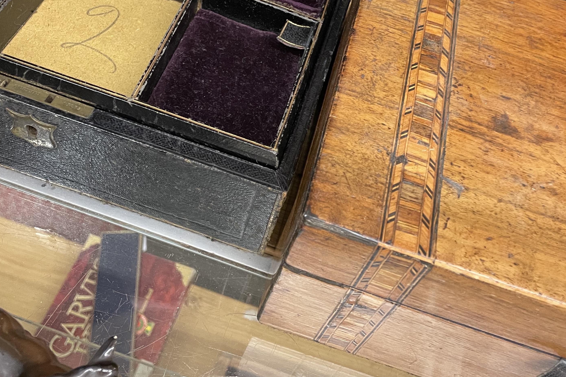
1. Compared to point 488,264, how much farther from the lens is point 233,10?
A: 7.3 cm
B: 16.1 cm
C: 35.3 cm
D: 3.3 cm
B
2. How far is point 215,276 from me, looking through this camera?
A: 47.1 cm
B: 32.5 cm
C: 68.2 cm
A
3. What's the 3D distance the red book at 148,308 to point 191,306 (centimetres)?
2.7 cm
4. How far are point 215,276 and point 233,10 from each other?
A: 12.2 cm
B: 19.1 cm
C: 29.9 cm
B
